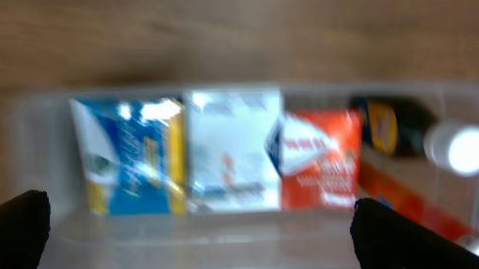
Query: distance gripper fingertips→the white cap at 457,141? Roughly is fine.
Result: 0.19 metres in a straight line.
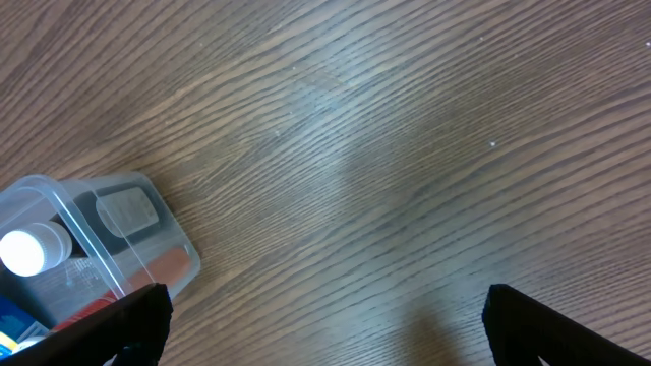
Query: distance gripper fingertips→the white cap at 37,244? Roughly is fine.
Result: 0.20 metres in a straight line.
